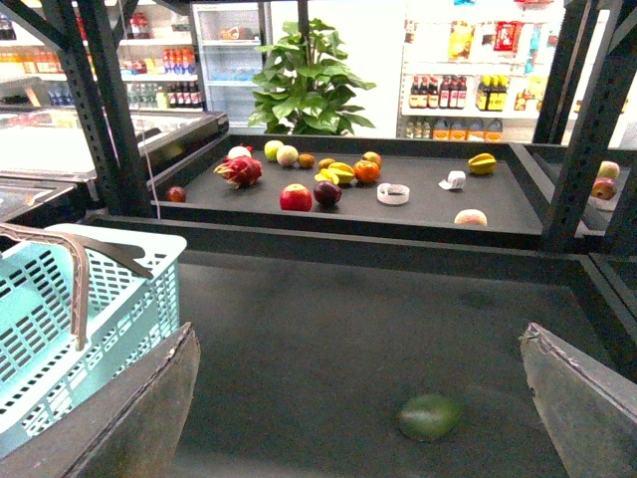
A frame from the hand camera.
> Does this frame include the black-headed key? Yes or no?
No.
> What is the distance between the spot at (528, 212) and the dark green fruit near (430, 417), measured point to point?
77.5 centimetres.
